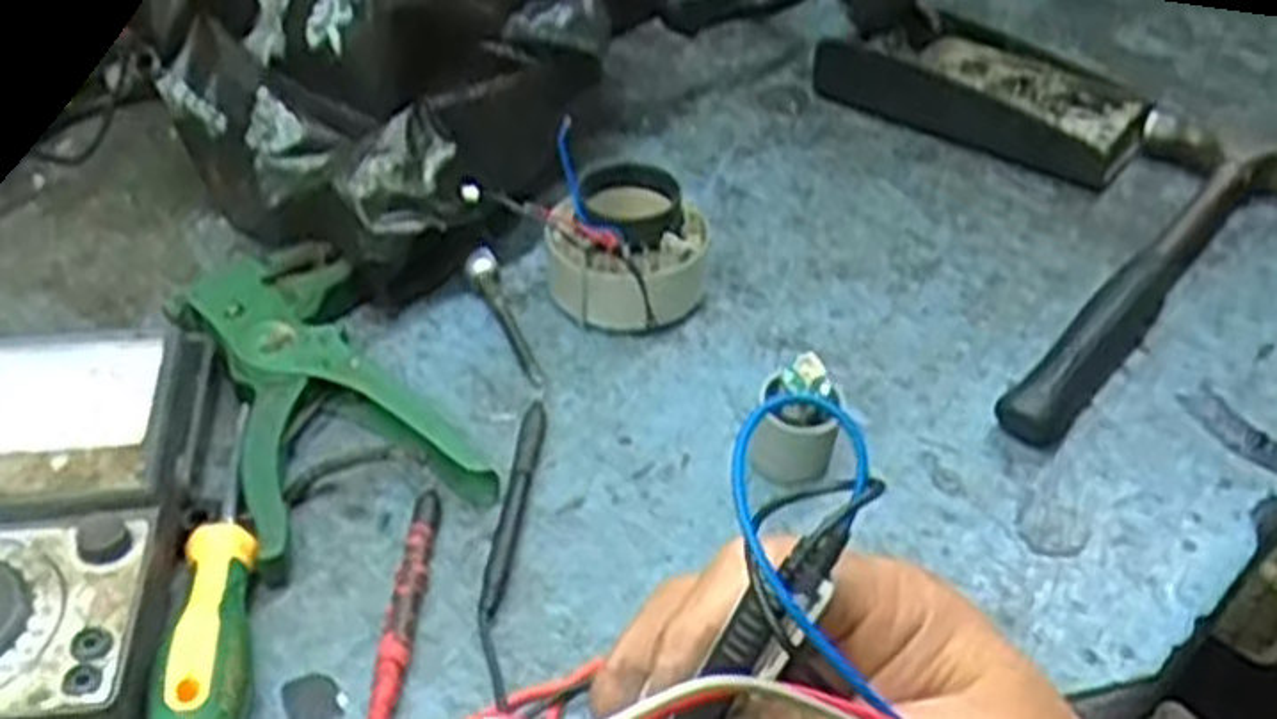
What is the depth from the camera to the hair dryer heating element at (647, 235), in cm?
55.2
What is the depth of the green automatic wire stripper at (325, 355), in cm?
51.3
